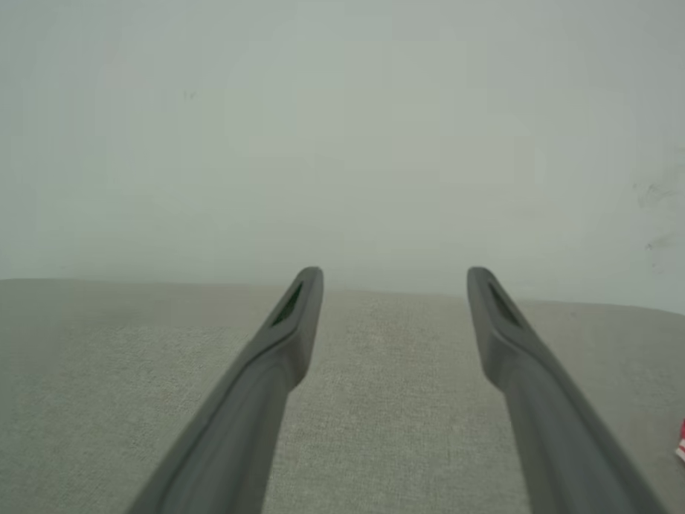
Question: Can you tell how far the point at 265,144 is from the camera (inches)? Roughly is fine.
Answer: 24 in

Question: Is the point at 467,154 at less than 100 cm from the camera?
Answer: yes

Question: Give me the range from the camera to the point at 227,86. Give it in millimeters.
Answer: 598 mm

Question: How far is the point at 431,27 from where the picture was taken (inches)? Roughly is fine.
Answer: 19 in

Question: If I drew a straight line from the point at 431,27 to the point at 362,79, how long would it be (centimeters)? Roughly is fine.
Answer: 12 cm

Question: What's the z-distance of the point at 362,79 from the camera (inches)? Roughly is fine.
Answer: 21 in

